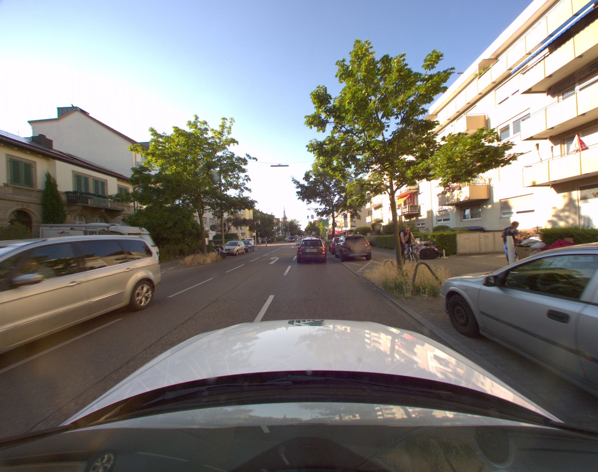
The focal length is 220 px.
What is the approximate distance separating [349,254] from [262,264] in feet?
16.4

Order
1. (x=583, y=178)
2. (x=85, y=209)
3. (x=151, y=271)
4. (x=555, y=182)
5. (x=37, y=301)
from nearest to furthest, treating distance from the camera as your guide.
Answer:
(x=37, y=301) → (x=151, y=271) → (x=583, y=178) → (x=555, y=182) → (x=85, y=209)

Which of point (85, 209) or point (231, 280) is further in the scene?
point (85, 209)

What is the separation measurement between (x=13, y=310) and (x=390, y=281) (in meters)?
6.93

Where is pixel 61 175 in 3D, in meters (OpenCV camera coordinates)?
(-17.85, -4.36, 16.55)

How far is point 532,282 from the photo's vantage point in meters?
2.69

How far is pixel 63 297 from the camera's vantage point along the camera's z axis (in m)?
3.49

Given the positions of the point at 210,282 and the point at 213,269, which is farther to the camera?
the point at 213,269

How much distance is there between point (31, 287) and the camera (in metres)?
3.16

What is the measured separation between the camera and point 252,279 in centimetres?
802

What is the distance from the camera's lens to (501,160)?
602cm

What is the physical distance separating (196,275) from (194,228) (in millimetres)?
14124

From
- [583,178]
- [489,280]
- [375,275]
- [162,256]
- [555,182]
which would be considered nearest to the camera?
[489,280]

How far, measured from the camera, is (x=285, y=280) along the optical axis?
7.83m

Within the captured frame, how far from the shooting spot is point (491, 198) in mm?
17401

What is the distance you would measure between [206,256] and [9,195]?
40.1 ft

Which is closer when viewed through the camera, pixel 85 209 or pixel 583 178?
pixel 583 178

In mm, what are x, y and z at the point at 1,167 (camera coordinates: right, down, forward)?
(-18494, -4068, 13726)

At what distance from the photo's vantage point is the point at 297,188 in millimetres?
25335

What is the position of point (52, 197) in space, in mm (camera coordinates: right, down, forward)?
(-17577, -2551, 15674)

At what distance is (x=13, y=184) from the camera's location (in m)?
14.3

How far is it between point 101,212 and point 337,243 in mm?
19658

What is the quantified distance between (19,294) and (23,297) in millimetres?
59
